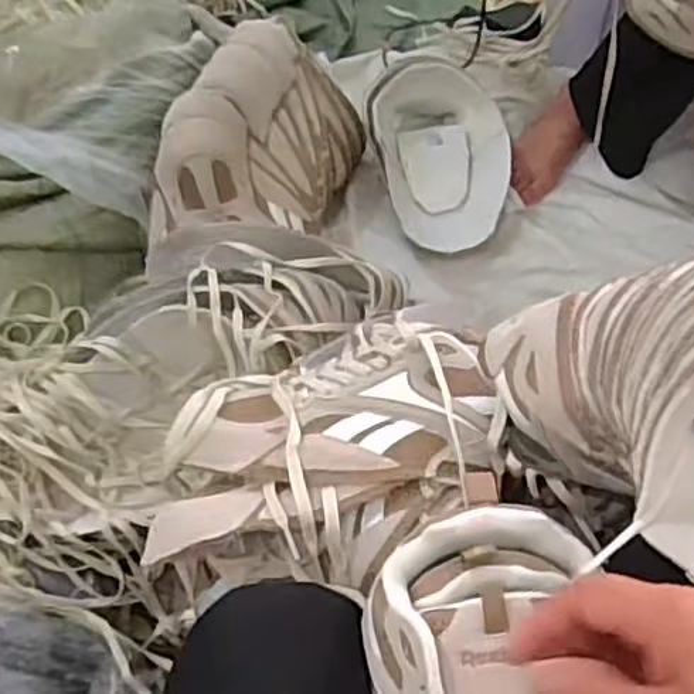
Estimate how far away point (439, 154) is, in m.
1.033
